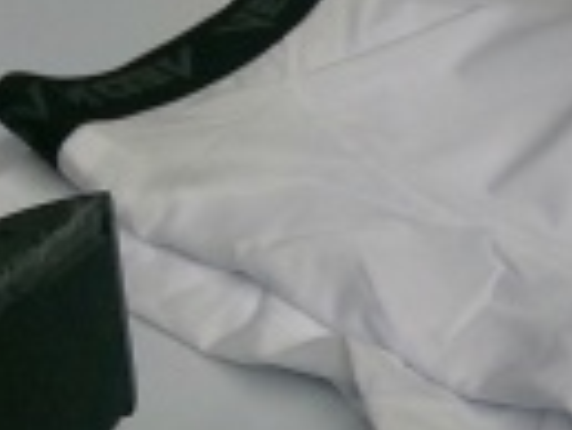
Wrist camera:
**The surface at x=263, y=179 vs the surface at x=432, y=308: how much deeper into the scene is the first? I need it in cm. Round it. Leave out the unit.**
5

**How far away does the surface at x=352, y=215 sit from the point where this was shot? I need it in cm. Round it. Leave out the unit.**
34

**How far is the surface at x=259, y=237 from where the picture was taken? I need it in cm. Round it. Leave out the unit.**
33

